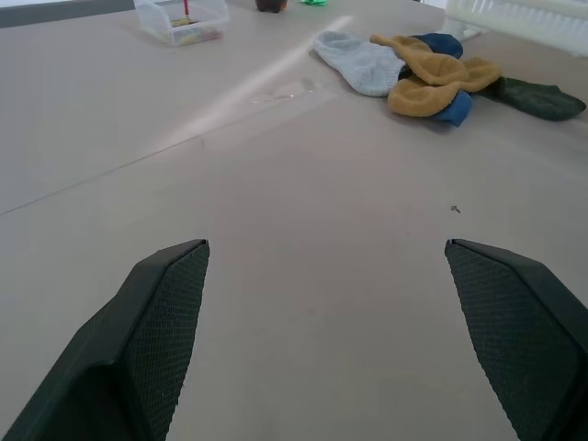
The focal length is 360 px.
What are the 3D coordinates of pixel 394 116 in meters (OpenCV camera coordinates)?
(0.103, -0.111, 0.376)

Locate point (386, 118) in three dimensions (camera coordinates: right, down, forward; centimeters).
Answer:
(9.3, -10.7, 37.1)

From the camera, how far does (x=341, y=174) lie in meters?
0.294

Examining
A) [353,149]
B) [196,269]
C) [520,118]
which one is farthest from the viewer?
[520,118]

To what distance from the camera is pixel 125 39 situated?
1.606 feet

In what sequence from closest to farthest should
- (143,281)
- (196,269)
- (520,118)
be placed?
(143,281), (196,269), (520,118)

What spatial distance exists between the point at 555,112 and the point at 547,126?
0.025 m

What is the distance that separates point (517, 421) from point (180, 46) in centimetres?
53.5

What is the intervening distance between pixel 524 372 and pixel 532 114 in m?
0.432

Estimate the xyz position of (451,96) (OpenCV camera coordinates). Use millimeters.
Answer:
(151, -123, 349)

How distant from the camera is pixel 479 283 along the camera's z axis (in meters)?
0.087

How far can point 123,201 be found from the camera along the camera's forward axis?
0.257m

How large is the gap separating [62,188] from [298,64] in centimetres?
31.9

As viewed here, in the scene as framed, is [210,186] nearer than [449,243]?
No

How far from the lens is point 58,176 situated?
0.896 ft

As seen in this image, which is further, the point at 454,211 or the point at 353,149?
the point at 353,149

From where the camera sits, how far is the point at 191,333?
8.7 centimetres

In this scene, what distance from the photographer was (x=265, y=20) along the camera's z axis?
59.0cm

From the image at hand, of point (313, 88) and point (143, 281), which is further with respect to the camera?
point (313, 88)

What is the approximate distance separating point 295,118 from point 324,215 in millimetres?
144

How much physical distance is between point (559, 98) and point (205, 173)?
1.319 feet

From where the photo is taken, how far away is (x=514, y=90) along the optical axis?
424 millimetres

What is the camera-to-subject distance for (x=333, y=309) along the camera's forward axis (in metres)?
0.200
